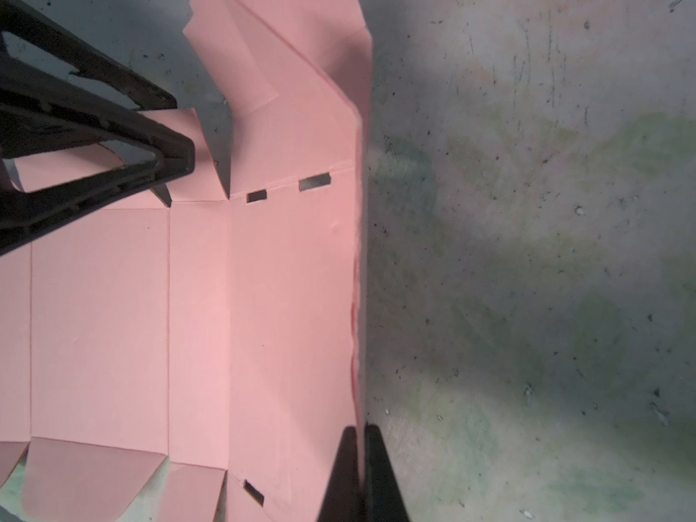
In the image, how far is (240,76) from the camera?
0.491 feet

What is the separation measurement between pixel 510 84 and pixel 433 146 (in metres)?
0.049

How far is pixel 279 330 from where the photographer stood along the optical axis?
136 mm

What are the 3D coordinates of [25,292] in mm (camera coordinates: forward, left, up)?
(191, 202, -19)

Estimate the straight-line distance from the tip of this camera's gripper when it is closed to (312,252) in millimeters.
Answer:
66

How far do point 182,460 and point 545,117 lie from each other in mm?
271

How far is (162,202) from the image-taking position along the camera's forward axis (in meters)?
0.179

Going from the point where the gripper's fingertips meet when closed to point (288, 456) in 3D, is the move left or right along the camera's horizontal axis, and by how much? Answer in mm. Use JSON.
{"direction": "left", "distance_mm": 29}

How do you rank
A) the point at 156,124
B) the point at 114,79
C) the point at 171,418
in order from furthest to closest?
the point at 171,418, the point at 114,79, the point at 156,124

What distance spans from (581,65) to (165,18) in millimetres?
242

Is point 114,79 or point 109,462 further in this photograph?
point 109,462

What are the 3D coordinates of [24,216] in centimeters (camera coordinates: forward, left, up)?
(11.0, 11.5, 1.5)

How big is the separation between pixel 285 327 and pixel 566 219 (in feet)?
0.490

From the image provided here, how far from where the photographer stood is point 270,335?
14.0 centimetres

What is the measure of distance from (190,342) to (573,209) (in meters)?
0.220

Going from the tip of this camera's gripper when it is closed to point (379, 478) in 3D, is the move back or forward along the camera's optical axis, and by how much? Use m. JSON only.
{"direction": "back", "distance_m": 0.023}

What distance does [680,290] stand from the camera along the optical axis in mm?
138

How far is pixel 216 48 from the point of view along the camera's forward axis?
14.6cm

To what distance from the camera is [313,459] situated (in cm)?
11.7

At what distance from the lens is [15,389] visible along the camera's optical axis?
0.628ft

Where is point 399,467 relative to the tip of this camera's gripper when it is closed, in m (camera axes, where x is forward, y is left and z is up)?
(0.064, -0.026, -0.051)

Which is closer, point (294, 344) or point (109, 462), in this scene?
point (294, 344)

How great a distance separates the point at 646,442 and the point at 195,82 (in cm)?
30.8

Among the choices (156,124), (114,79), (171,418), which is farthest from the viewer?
(171,418)

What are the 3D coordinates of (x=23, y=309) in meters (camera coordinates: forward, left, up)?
(0.192, 0.203, -0.029)

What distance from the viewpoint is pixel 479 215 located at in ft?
0.511

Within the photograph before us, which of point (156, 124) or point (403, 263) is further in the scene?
point (403, 263)
